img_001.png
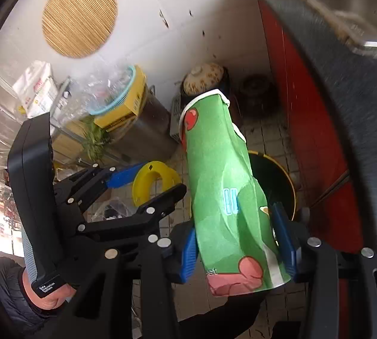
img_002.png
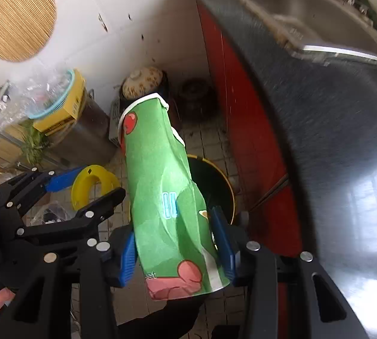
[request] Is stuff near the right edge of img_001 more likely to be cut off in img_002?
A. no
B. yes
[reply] A. no
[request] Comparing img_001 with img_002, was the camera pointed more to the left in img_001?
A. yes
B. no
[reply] A. yes
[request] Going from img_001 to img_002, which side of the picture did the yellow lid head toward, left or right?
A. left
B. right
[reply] A. left
